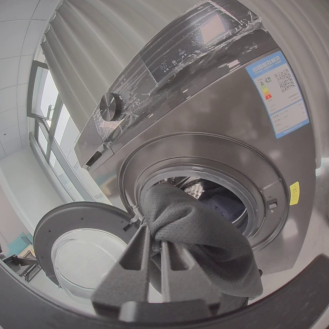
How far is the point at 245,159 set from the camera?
18.1cm

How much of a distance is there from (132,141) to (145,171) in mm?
81

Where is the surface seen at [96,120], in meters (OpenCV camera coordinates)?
(-0.165, -0.108, 0.256)

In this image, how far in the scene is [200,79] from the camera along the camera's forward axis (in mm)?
145

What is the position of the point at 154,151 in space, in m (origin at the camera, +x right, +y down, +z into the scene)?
(-0.019, -0.027, 0.242)

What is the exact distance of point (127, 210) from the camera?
40.0 cm

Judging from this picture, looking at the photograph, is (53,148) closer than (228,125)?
No

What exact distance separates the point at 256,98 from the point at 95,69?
3.486 feet

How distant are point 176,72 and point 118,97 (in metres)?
0.120

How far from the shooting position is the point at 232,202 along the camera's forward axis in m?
0.401

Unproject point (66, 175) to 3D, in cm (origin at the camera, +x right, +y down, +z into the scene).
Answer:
(-223.6, 27.2, 222.8)

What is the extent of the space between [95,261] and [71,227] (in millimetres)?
130

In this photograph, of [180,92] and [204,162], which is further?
[204,162]

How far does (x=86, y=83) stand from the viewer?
2.509ft

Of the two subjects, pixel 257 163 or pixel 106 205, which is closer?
pixel 257 163

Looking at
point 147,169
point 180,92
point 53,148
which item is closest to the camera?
point 180,92

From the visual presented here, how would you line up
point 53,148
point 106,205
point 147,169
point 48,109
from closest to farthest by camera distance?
point 147,169
point 106,205
point 48,109
point 53,148

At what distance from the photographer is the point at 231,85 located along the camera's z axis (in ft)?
0.440

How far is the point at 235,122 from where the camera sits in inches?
6.20

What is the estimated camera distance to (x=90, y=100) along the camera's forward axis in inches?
32.55

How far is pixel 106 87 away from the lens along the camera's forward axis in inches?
28.68

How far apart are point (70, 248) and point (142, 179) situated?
0.326m

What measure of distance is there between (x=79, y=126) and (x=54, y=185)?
2.805 metres
